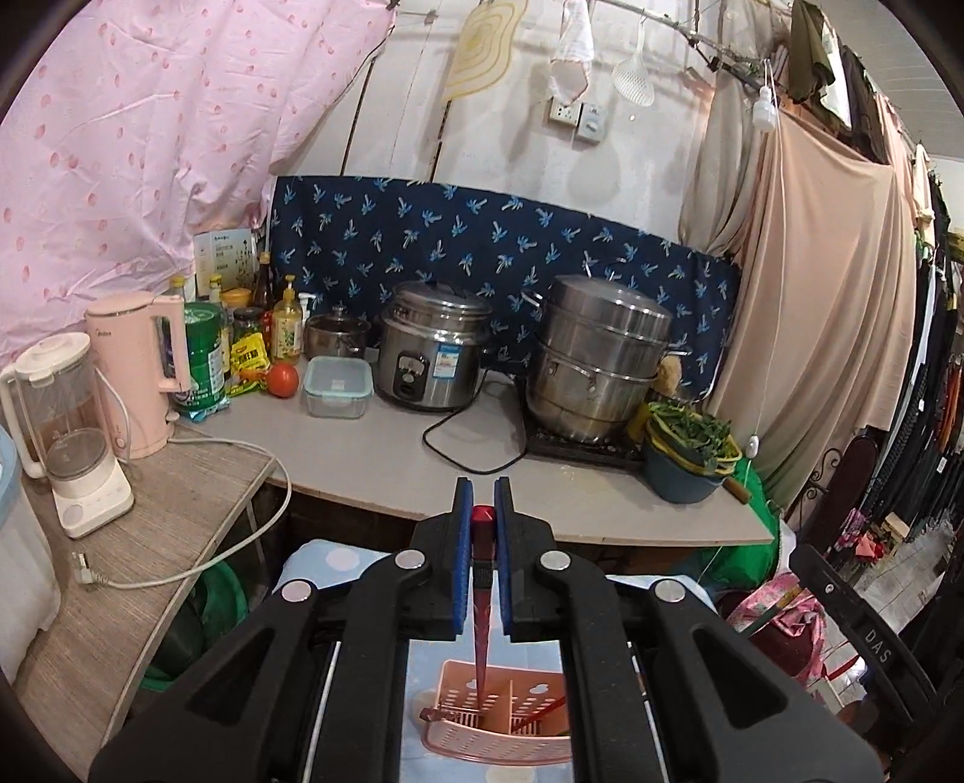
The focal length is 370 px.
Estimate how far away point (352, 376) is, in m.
0.762
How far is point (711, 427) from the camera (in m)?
0.627
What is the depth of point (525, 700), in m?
0.262
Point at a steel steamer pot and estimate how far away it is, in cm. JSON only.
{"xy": [604, 335], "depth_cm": 67.1}
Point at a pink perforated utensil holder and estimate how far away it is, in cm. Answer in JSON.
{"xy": [460, 694], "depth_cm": 25.9}
